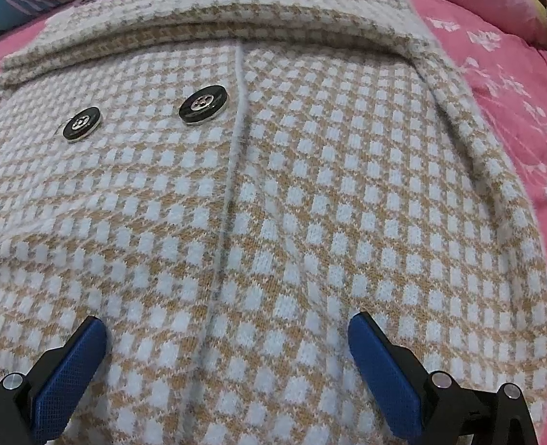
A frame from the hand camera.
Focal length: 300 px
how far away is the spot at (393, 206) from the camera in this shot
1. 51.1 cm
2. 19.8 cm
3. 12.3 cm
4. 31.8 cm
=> 3
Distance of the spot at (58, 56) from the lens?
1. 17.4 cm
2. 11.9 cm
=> 1
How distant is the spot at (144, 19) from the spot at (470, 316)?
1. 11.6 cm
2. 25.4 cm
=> 2
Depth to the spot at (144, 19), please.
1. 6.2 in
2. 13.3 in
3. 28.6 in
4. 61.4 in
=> 1
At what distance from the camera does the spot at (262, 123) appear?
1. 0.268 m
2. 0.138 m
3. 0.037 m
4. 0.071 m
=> 2
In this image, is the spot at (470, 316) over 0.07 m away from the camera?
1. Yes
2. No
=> 1
